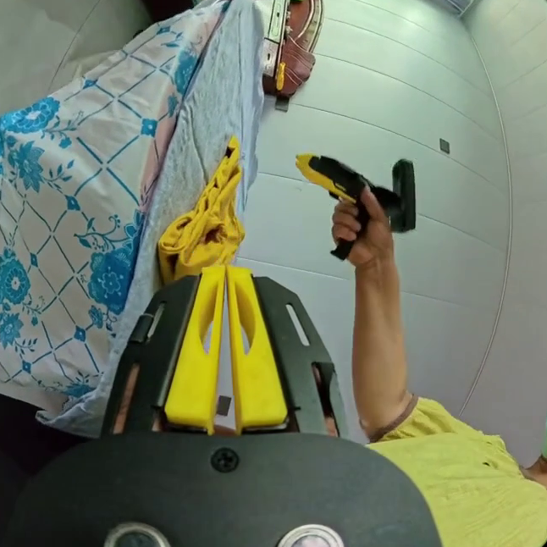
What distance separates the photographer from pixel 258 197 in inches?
61.20

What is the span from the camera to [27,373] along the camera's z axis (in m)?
0.209

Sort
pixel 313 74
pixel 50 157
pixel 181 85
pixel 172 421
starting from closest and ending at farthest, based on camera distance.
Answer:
1. pixel 172 421
2. pixel 50 157
3. pixel 181 85
4. pixel 313 74

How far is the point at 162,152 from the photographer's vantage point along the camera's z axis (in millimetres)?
225

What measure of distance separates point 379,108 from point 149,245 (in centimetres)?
200.5

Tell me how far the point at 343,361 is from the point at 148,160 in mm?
1857

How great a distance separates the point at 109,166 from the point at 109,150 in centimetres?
1.7

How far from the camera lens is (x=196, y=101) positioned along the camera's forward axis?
25.5cm

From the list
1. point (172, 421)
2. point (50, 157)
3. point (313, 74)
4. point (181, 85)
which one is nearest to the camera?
point (172, 421)

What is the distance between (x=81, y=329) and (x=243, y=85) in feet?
2.055

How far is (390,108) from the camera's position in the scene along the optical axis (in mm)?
1506

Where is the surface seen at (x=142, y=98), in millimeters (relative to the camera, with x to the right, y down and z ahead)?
(-127, -187, 185)

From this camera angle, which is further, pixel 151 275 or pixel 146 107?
pixel 151 275

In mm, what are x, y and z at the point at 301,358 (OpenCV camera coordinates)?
(10, 29, 80)

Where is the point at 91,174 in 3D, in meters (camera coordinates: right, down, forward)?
(-0.170, -0.098, 0.173)

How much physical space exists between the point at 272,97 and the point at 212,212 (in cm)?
159.8

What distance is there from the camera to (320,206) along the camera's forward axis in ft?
5.222

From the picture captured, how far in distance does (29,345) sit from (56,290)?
4.64 inches

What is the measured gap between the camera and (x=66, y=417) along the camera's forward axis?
260 millimetres

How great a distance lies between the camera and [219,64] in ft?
0.923

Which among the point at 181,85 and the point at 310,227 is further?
the point at 310,227

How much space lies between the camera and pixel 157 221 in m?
0.238

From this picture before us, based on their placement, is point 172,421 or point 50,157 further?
point 50,157
